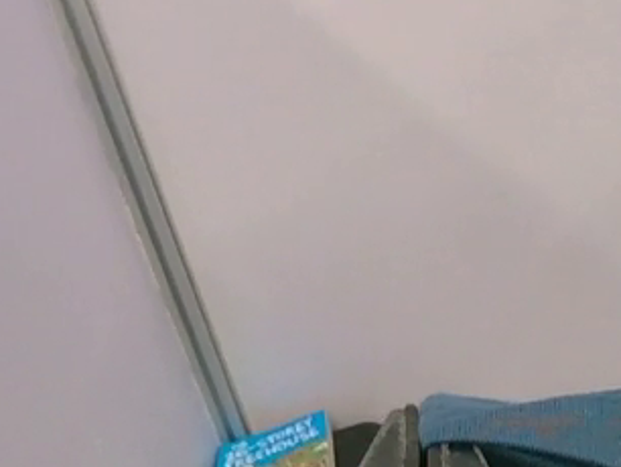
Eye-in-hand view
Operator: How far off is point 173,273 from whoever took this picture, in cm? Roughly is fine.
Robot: 88 cm
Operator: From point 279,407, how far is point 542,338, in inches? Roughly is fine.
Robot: 13 in
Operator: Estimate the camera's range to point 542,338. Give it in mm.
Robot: 875 mm
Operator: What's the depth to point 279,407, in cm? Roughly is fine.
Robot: 94 cm
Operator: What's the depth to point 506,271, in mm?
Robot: 855 mm
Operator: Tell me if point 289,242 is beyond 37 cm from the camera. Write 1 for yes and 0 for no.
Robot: 1
